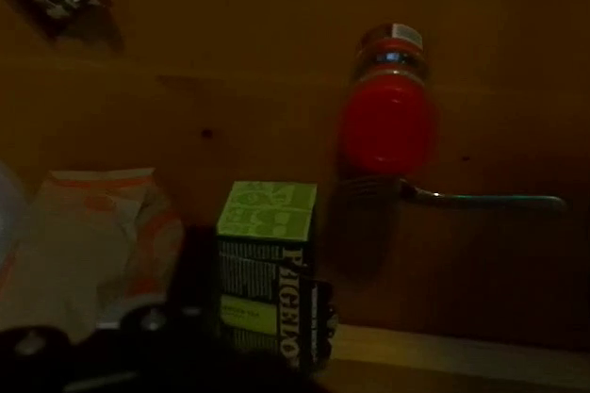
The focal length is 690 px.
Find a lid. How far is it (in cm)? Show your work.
Location: (386, 133)
Edges: (387, 73), (387, 173)
Span in pixels = 173 − 73 = 100 px
Physical span ≈ 5.6 cm
Distance = focal length × physical span ÷ span in pixels = 690 × 5.6 ÷ 100 = 38.6 cm
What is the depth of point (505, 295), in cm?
58.7
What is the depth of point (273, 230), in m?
0.501
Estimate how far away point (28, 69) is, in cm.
55.9
